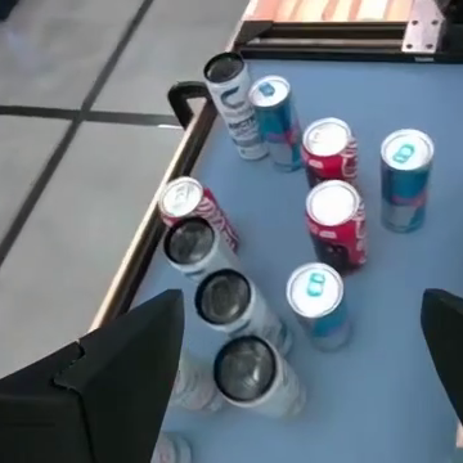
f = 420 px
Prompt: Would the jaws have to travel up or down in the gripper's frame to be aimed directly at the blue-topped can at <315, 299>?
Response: down

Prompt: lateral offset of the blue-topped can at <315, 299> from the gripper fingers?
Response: 35 millimeters right

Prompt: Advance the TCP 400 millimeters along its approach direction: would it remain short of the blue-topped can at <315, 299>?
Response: no

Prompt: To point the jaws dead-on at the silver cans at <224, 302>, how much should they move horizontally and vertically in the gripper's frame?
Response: 46 millimeters left; 129 millimeters down

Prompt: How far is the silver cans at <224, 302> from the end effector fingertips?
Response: 267 millimeters

